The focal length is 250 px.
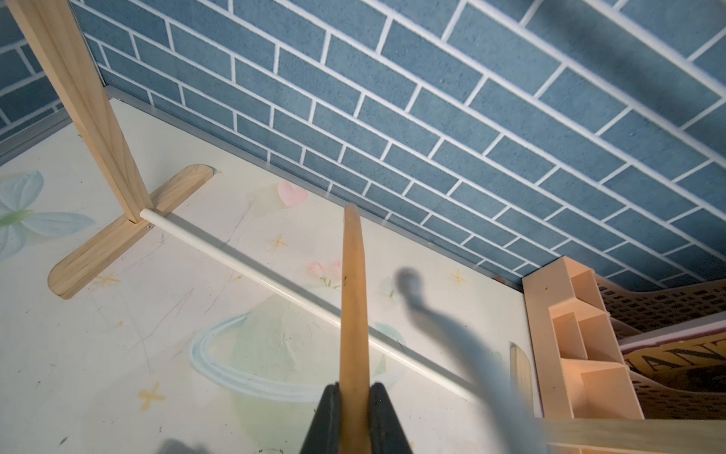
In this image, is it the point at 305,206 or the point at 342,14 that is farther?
the point at 305,206

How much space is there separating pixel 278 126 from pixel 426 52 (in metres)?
0.244

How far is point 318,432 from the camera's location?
0.068 meters

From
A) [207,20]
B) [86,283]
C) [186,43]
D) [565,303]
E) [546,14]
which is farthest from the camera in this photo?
[565,303]

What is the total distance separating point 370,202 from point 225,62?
29.9 cm

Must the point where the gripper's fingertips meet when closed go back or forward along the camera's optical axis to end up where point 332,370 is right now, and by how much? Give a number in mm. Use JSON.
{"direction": "forward", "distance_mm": 232}

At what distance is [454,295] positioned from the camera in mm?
455

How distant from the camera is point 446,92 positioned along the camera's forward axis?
0.306 metres

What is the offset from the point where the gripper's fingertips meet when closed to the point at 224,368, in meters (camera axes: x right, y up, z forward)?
(-0.148, -0.081, 0.193)

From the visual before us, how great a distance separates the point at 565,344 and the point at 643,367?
0.104 metres

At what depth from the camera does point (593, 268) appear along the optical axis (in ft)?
1.498

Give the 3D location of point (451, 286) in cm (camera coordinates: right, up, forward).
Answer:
(17.7, -7.3, 46.3)

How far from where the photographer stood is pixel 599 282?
47.6 cm

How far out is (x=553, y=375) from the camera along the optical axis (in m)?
0.397

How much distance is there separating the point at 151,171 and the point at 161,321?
8.34 inches

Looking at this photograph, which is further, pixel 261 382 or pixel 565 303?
pixel 565 303

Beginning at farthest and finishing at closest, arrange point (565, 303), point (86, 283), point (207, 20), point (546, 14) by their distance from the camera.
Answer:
point (565, 303)
point (207, 20)
point (86, 283)
point (546, 14)

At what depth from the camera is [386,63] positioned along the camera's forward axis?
0.305m

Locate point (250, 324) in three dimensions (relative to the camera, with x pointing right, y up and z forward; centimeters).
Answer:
(-13.0, -9.5, 32.0)

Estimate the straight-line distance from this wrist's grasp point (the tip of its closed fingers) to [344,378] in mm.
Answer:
15

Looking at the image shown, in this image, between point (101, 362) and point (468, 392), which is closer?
point (101, 362)

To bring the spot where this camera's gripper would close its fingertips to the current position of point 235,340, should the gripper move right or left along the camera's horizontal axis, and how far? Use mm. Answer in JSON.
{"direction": "left", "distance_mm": 144}

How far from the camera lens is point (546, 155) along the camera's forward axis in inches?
13.34

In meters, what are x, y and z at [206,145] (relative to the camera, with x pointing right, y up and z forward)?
(-0.246, 0.153, 0.422)

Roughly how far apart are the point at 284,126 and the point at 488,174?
0.327 metres

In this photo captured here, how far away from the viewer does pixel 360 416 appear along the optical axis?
77 millimetres

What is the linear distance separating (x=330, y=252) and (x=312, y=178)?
0.151m
